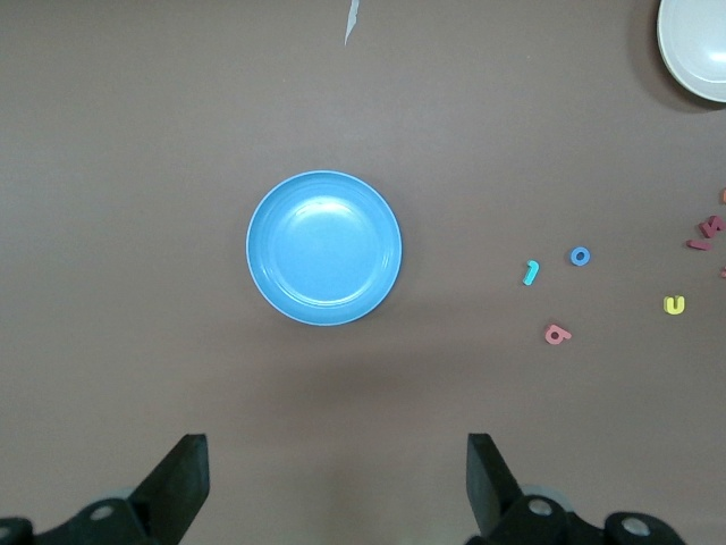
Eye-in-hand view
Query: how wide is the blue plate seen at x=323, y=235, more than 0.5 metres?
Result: No
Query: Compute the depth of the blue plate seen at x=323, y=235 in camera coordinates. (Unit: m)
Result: Looks like 0.576 metres.
